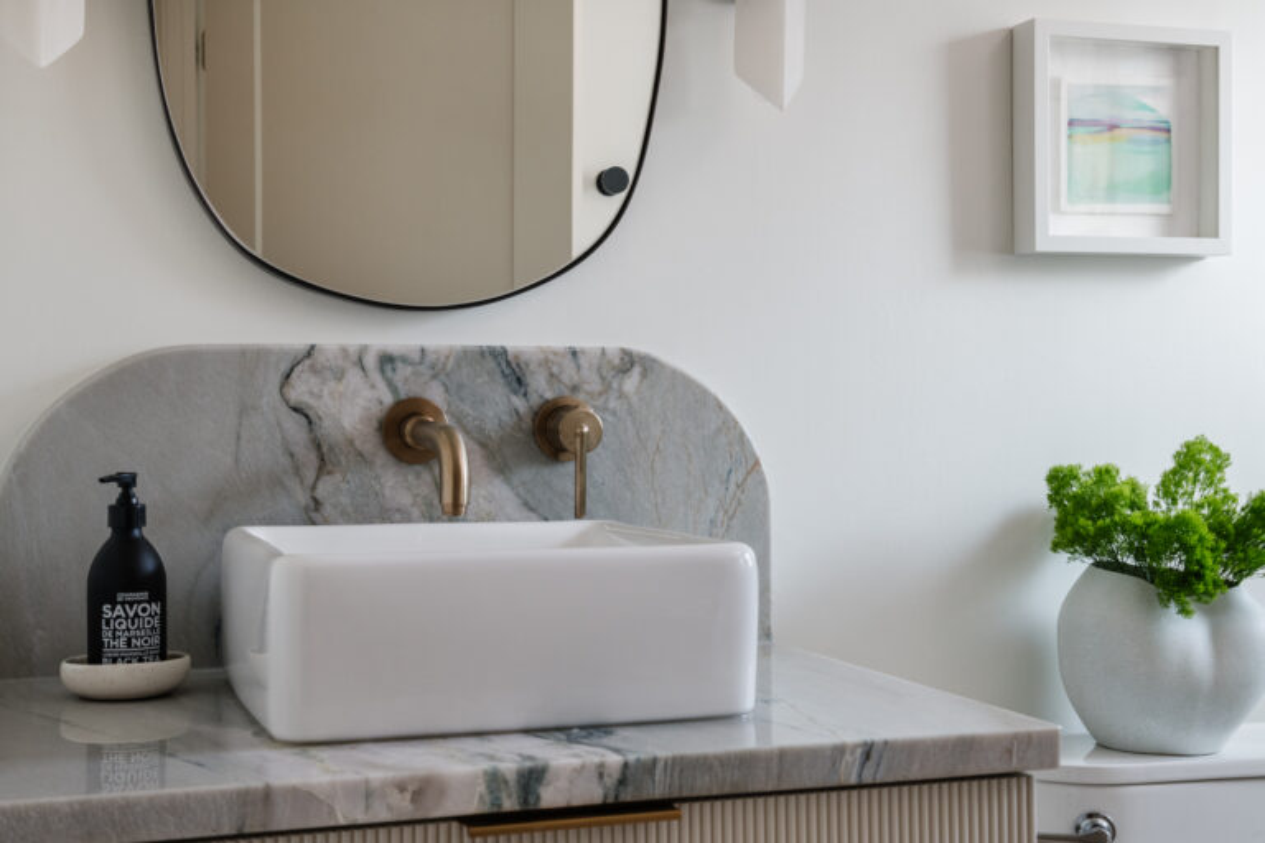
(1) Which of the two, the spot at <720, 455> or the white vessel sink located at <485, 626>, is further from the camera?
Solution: the spot at <720, 455>
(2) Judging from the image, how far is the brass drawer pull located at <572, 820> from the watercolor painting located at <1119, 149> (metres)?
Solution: about 1.17 m
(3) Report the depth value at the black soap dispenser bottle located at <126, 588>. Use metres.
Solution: about 1.97 m
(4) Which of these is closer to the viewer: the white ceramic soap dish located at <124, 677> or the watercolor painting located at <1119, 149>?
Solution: the white ceramic soap dish
